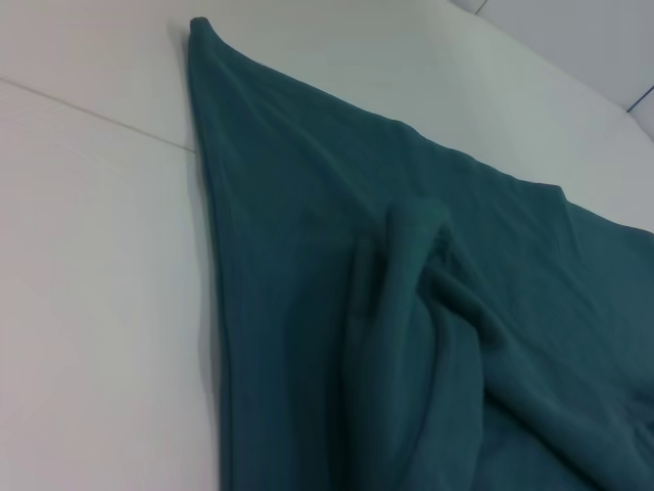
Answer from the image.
Question: How far is the spot at (x=532, y=143) from where the picture was taken?
Answer: 69.3 cm.

Question: Is the spot at (x=108, y=281) more than 10 cm from where the picture was taken?
Answer: Yes.

Question: Can you tell how far the spot at (x=82, y=74) is from the camera?
Answer: 32.2 cm.

Question: Quick one: depth of the shirt seen at (x=308, y=235)?
Answer: 33.8 cm.

Question: Please report the distance between the lens and the spot at (x=474, y=374).
Answer: 30.8 cm.

Question: Compare the depth of the spot at (x=406, y=337) and the spot at (x=473, y=73). Which is farther?
Answer: The spot at (x=473, y=73).

Question: what is distance of the spot at (x=621, y=208) to the camera
Answer: 72.0 cm.

Question: How far off is the shirt seen at (x=308, y=235) from the spot at (x=82, y=74)?
Answer: 14.3 cm.

